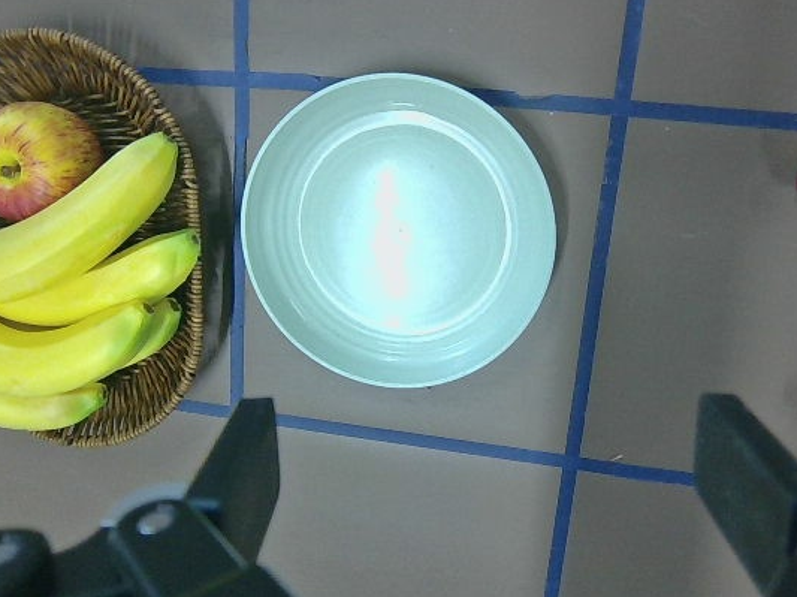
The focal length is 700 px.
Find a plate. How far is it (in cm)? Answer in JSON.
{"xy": [398, 222], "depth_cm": 44.4}
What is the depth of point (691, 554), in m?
0.47
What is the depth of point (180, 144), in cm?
42.0
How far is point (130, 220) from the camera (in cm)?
40.4
